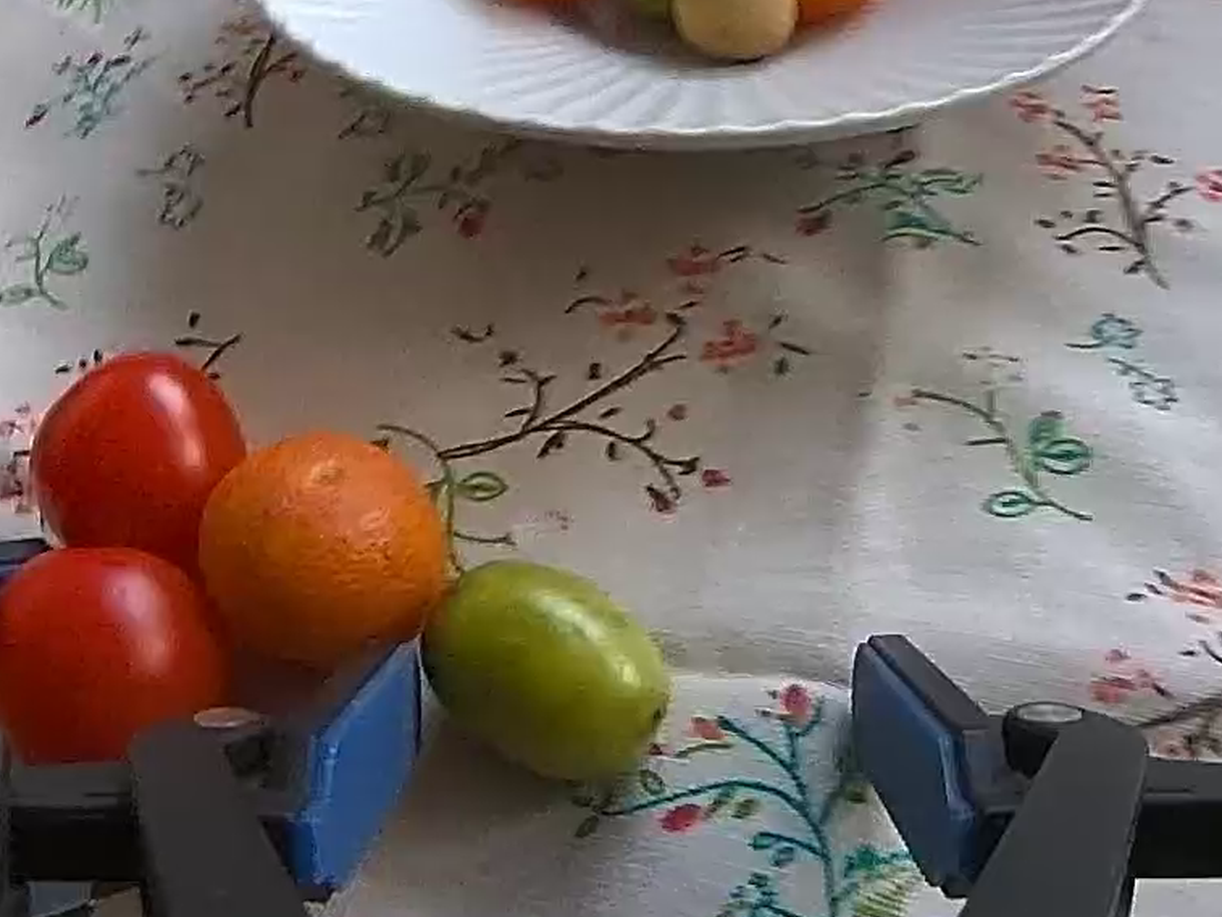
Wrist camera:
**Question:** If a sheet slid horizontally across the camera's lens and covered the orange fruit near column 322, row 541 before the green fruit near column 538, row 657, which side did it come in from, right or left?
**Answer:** left

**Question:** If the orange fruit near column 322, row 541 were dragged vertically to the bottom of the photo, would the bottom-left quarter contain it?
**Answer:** yes

